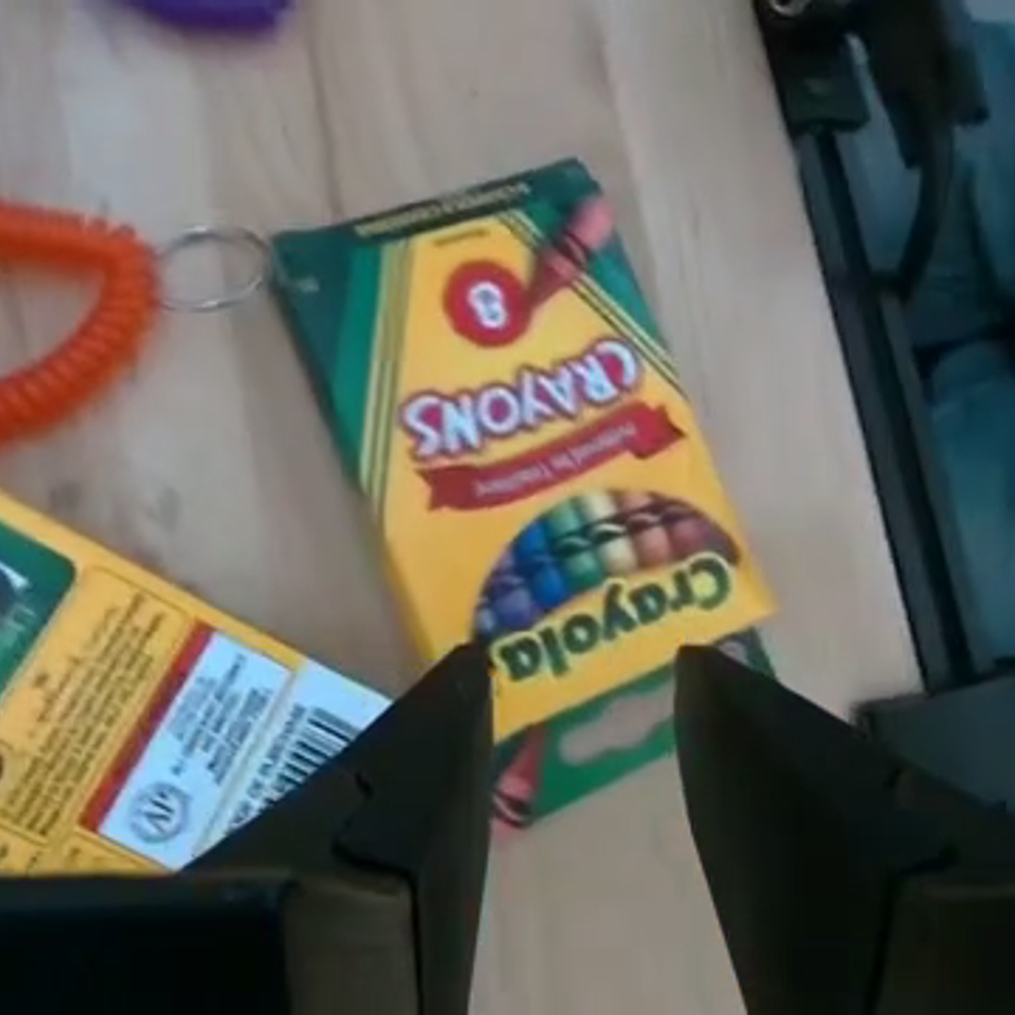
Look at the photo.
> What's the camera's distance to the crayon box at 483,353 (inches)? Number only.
7.0
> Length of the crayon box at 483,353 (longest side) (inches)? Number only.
4.7
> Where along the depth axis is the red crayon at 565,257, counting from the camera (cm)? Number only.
18.6
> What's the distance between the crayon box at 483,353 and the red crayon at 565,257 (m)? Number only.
0.028
